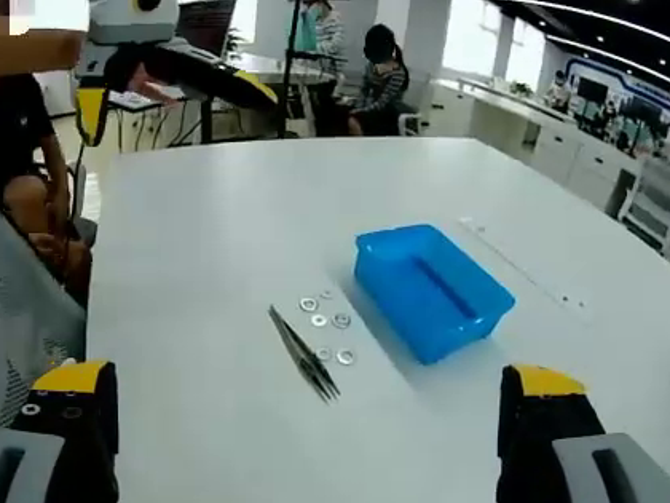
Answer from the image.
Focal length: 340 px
I want the depth gap: how far behind the surface at (x=465, y=369) is the surface at (x=528, y=149)? -> Roughly 10.0 ft
At what distance from the camera does the surface at (x=380, y=356) appear? -> Roughly 1.0 ft
Camera distance of the surface at (x=560, y=53)? -> Roughly 15.9 ft
If I'm looking through this camera, how far away is the surface at (x=268, y=93)? -> Roughly 0.8 ft
Of the surface at (x=492, y=117) and the surface at (x=394, y=18), which sits deeper in the scene? -> The surface at (x=394, y=18)
Report the point-to-point distance between the surface at (x=528, y=149) and the surface at (x=268, y=93). -> Roughly 13.2 ft
